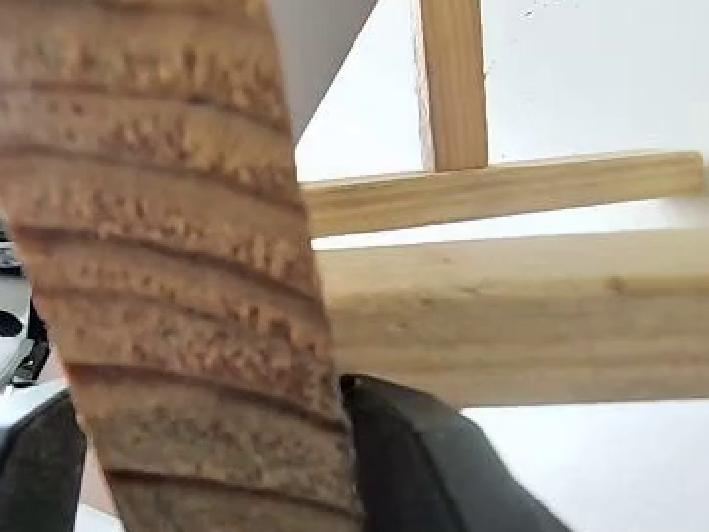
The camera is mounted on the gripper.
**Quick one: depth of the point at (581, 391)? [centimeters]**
11.8cm

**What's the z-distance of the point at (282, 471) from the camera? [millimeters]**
86mm

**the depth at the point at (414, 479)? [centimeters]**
7.1cm

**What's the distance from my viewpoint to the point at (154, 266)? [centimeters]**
7.9cm

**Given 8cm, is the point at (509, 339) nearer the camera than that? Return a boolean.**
false

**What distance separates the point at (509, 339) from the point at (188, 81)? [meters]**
0.070m

